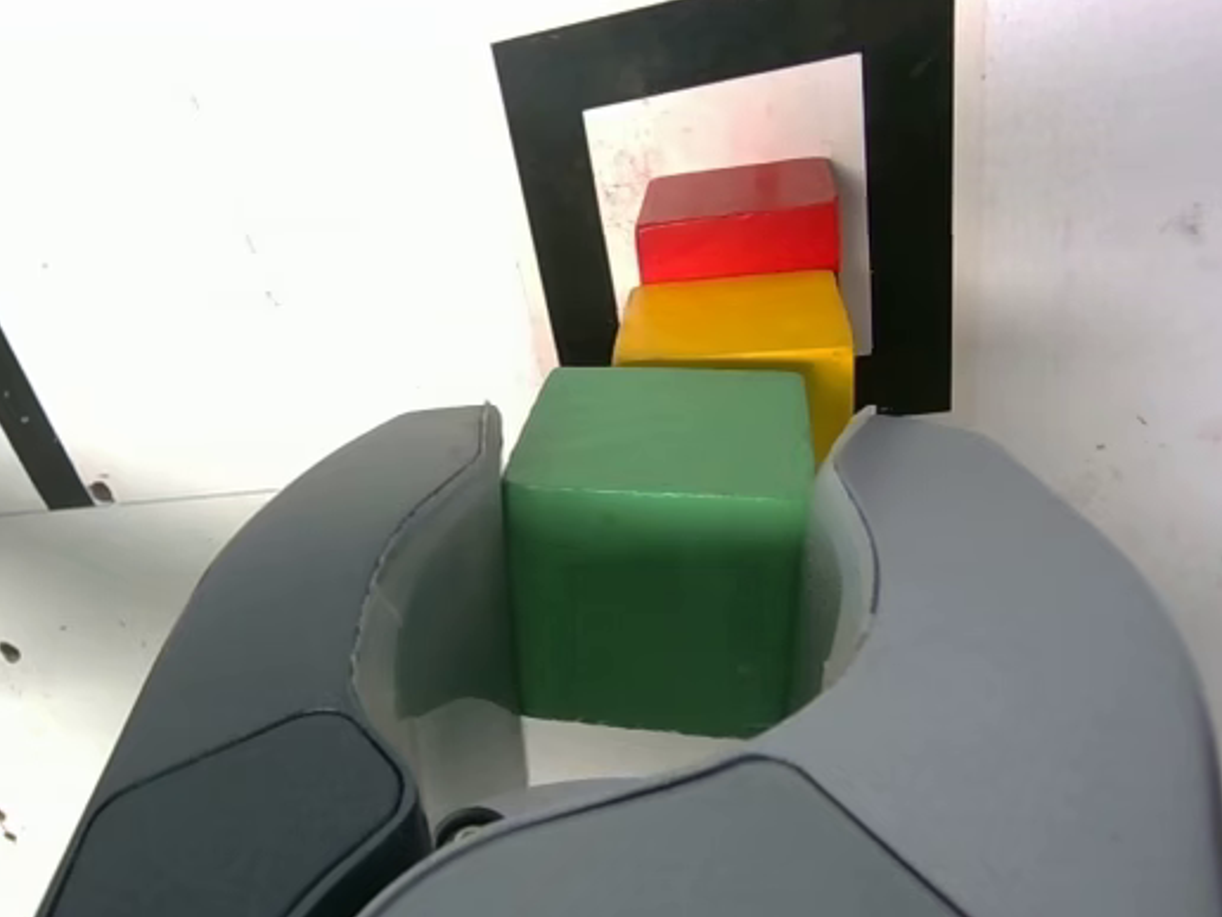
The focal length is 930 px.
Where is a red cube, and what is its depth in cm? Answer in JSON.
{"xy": [740, 219], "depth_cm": 18.1}
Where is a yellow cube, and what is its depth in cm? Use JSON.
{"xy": [744, 337], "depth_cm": 16.1}
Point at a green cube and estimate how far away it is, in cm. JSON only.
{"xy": [659, 548], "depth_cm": 11.5}
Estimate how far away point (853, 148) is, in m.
0.206
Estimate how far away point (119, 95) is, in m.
0.235
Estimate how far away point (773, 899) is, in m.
0.055
